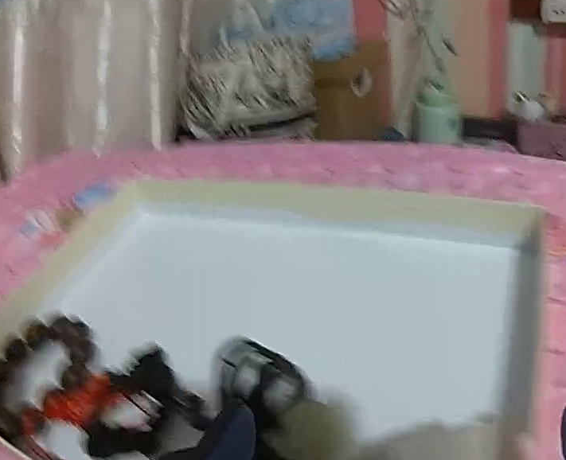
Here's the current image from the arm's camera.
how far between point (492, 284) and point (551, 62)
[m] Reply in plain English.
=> A string stretched from point (492, 284) to point (551, 62) would measure 0.948 m.
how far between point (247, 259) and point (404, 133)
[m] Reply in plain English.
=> A string stretched from point (247, 259) to point (404, 133) would measure 0.976 m.
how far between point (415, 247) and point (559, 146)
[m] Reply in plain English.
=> A string stretched from point (415, 247) to point (559, 146) would measure 0.843 m.
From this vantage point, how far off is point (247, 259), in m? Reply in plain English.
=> The camera sees point (247, 259) at a depth of 0.333 m.
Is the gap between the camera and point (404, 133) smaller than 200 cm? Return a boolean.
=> True
